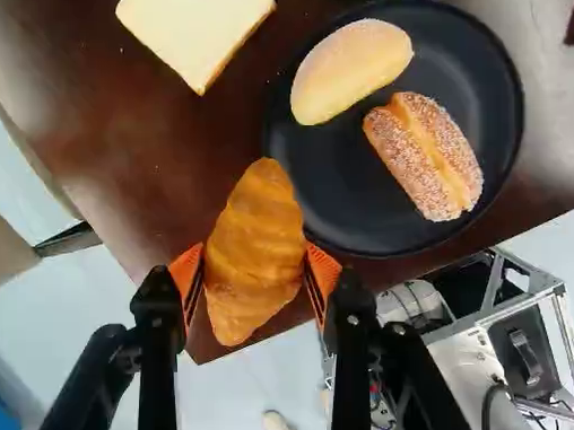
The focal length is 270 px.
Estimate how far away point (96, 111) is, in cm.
30.6
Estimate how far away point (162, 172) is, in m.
0.32
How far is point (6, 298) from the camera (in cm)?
137.4
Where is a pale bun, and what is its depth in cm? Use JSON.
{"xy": [350, 64], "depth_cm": 22.1}
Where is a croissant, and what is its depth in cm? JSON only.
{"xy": [253, 235], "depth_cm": 15.8}
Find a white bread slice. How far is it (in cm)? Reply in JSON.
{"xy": [196, 7], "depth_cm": 25.2}
